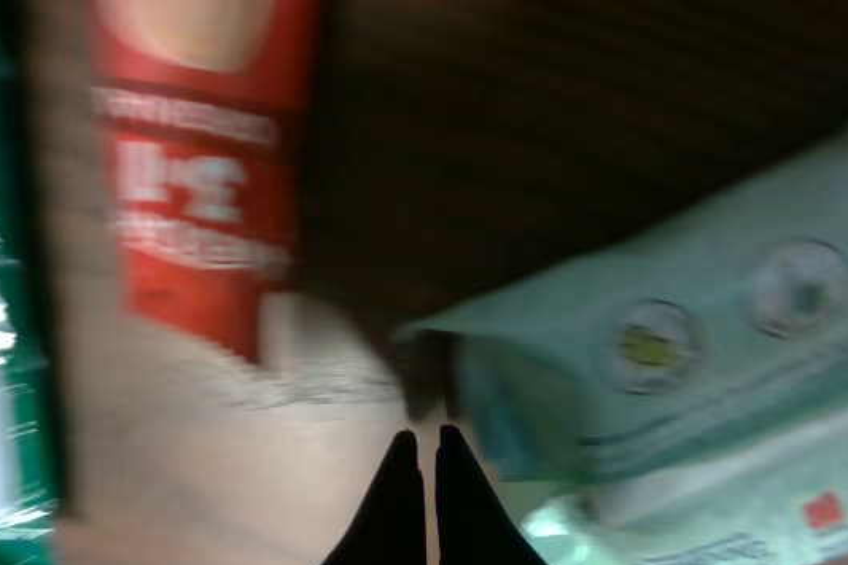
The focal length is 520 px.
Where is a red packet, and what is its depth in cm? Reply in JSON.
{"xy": [201, 93], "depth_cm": 6.7}
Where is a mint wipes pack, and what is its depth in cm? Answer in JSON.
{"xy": [696, 373], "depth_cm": 7.3}
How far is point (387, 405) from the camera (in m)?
0.103
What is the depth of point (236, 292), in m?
0.078
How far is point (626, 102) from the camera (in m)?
0.080
